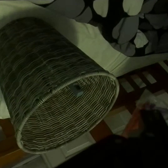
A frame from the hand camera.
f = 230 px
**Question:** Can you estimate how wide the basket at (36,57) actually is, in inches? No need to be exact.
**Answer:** About 8 in.

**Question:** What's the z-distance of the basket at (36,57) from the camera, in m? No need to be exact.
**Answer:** About 0.47 m.

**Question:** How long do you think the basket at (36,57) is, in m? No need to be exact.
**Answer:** About 0.34 m.

